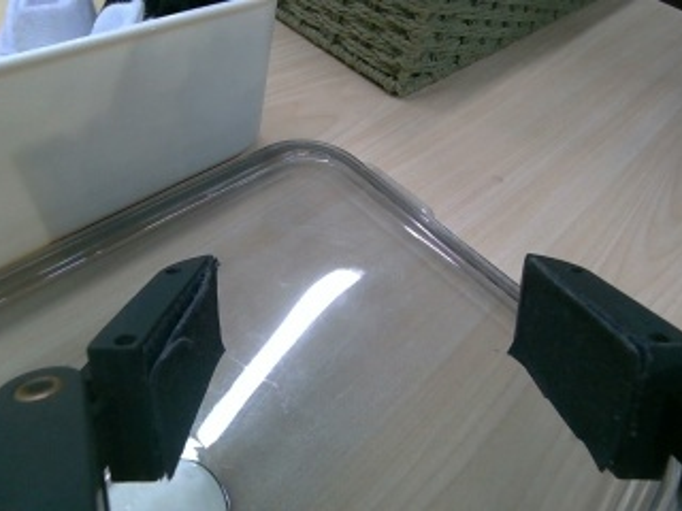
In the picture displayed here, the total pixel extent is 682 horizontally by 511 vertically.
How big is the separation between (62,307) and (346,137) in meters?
0.157

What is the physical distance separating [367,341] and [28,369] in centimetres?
11.3

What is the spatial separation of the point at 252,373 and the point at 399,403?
0.169ft

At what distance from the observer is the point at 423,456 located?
0.492 ft

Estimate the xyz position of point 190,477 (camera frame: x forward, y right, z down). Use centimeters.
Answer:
(13.2, -4.4, 6.5)

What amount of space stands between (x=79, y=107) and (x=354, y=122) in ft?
0.490

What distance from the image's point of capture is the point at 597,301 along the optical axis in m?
0.079

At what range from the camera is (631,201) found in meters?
0.258

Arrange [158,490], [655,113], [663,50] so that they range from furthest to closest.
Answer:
[663,50] → [655,113] → [158,490]

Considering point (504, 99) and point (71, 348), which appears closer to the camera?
point (71, 348)

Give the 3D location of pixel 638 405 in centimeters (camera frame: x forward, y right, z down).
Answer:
(6.8, 4.3, 2.2)

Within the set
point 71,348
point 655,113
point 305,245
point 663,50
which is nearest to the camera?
point 71,348

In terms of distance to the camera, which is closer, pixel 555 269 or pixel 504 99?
pixel 555 269

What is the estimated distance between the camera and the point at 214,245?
185 millimetres

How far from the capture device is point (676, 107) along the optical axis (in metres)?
0.335

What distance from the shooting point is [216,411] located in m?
0.146

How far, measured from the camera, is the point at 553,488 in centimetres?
15.1

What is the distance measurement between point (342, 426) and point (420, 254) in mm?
84

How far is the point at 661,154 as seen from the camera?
0.962 feet

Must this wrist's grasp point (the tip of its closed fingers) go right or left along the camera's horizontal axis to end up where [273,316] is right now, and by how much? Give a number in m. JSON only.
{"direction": "left", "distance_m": 0.031}

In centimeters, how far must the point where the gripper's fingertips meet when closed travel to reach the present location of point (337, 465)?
6.5

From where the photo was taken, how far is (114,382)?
0.064 meters

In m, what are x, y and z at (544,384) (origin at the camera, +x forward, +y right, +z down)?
(0.092, 0.040, 0.025)

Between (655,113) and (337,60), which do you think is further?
(655,113)

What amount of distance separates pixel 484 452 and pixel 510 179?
0.149 meters

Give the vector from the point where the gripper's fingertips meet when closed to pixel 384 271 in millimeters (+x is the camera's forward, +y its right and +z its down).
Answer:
(80, 12, -1)

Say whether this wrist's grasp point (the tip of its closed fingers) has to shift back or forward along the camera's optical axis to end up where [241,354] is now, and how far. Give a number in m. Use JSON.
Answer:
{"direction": "forward", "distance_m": 0.046}
